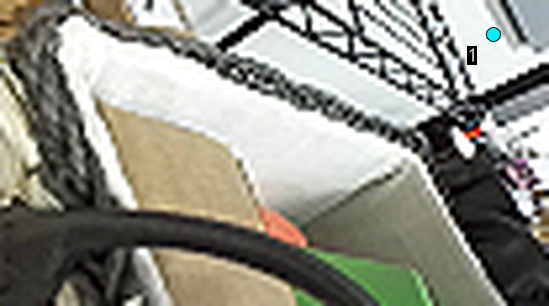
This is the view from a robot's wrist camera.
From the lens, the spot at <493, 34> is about 1265 mm away.
